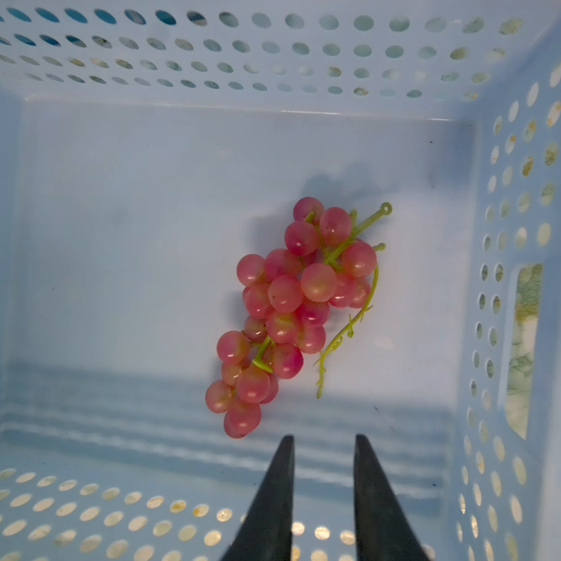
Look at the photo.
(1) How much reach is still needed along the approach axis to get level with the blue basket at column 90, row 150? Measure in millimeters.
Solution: 163
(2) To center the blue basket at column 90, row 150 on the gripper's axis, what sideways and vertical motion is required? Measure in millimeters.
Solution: 157 to the left, then 63 up
